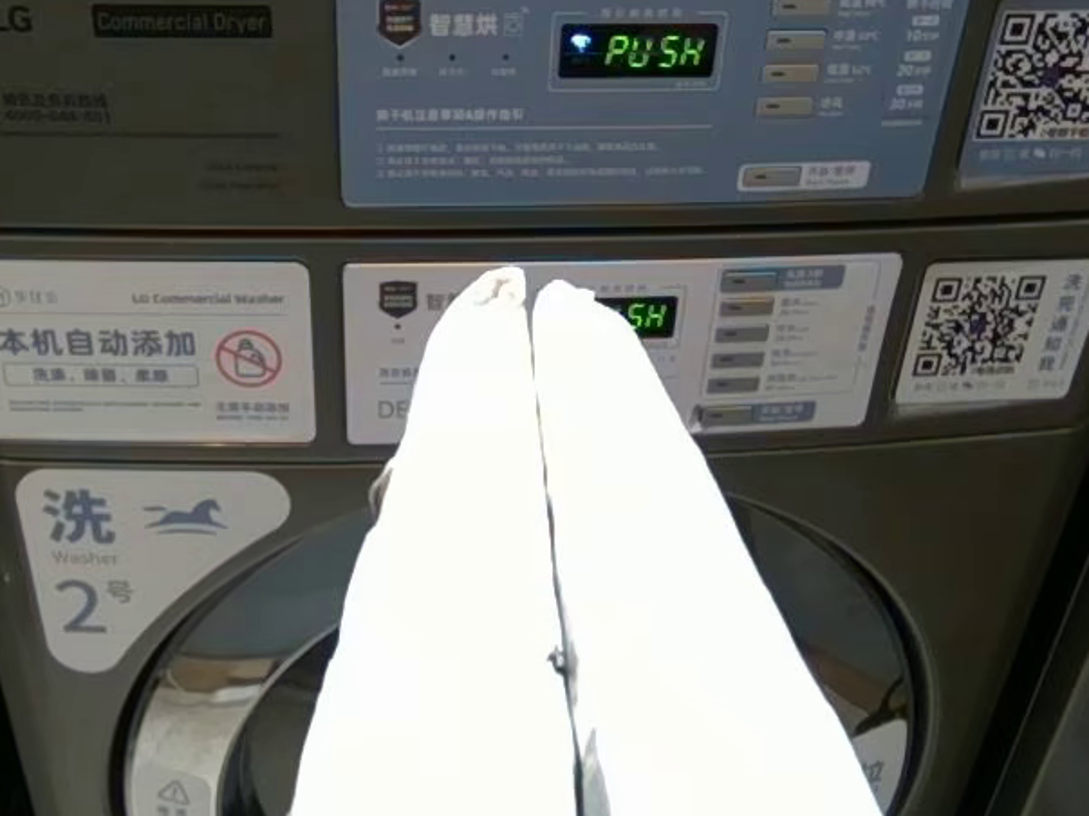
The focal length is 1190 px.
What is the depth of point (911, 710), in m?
0.787
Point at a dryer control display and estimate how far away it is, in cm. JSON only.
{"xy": [542, 92], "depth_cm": 53.2}
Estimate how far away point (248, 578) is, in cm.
68.4
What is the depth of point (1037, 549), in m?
0.722
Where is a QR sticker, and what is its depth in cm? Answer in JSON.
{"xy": [1048, 83], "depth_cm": 55.6}
